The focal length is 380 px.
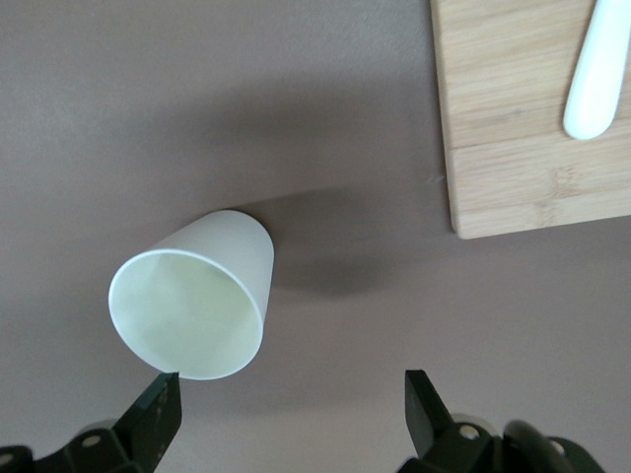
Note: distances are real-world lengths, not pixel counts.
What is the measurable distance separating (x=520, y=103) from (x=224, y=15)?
162mm

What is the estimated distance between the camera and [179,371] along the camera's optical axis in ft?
0.656

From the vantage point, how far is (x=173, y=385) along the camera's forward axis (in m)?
0.142

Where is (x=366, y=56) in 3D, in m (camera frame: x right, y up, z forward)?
(0.026, 0.097, 0.202)

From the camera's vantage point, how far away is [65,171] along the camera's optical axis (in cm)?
24.3

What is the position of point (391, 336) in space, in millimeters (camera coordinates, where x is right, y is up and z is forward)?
(53, -71, 273)

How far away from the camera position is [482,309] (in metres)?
0.258

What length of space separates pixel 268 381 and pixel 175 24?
0.251m

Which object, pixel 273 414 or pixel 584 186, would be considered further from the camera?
pixel 273 414

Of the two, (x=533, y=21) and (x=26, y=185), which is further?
(x=26, y=185)

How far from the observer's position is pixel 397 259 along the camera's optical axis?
24.8 centimetres

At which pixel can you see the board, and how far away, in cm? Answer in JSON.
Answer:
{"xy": [522, 118], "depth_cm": 19.8}

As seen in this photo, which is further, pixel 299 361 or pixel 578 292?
pixel 299 361

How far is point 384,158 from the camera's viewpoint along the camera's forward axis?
0.223 meters

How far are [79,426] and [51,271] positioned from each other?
16.1 cm

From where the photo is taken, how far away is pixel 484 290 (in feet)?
0.826

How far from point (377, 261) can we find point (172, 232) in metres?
0.138

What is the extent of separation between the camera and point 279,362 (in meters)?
0.291
